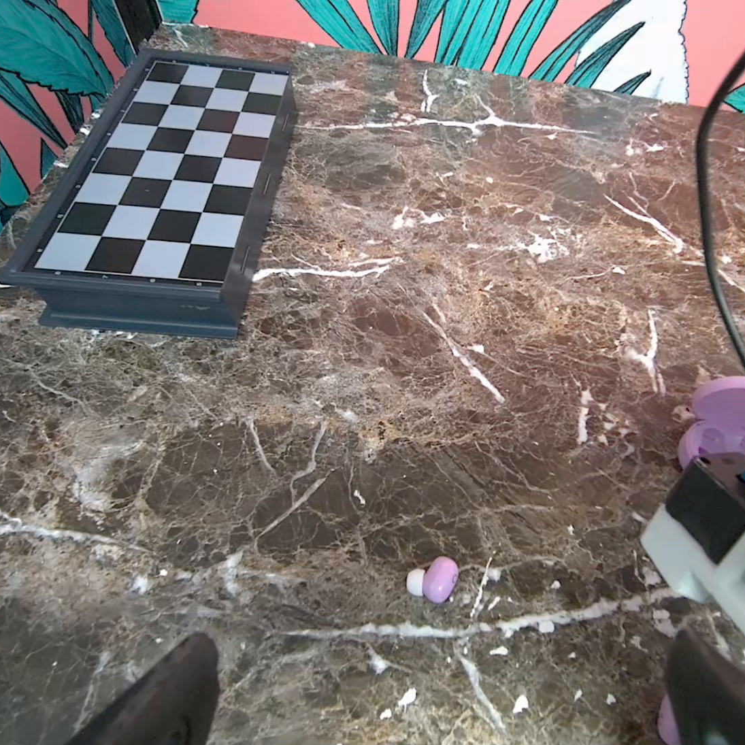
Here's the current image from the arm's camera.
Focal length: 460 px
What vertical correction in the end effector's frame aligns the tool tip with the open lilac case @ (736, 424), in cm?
Down 5.6cm
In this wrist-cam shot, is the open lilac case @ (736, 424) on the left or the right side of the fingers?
Right
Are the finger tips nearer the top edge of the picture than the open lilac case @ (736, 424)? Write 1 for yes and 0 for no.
0
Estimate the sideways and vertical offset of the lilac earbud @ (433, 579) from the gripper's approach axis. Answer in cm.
Right 0.1cm; down 9.6cm
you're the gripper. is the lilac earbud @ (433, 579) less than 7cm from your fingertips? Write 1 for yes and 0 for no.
0
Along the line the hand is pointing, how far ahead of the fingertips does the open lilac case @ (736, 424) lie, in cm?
18.3cm
